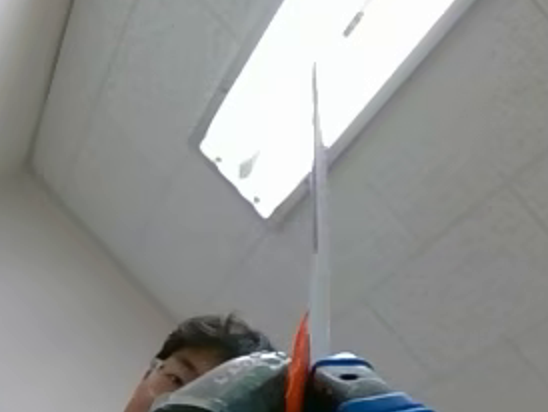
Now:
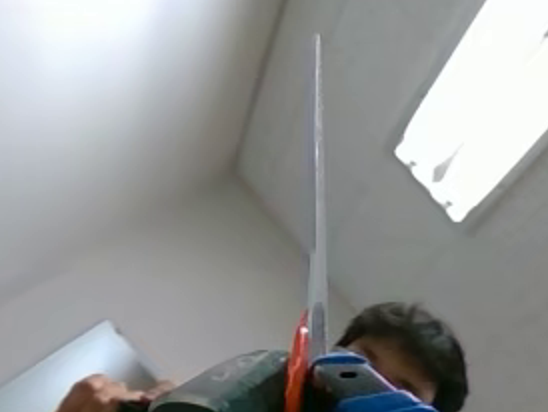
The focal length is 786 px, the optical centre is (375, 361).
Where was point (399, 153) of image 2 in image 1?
[203, 148]
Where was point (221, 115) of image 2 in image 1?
[9, 105]
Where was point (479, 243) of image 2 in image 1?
[286, 238]
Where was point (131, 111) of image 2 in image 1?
out of view
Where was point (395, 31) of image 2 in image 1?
[193, 24]
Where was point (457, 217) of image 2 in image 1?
[264, 213]
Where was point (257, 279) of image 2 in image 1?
[57, 279]
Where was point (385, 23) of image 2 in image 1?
[183, 15]
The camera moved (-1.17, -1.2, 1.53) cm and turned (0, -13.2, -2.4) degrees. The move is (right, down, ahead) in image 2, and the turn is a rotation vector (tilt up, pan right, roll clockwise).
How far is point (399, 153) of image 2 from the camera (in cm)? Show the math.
Same point in image 1: (203, 148)
Lens distortion: small
Corrected for the turn = (203, 148) rotated by (0, 13.2, 2.4) degrees = (396, 150)
Shift in x = 396 − 399 = -3 px, too small to triangulate
Depth ≈ 194.9 cm
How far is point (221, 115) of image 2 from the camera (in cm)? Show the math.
Same point in image 1: (9, 105)
Lens distortion: too large to triangulate
Depth ≈ 221.4 cm
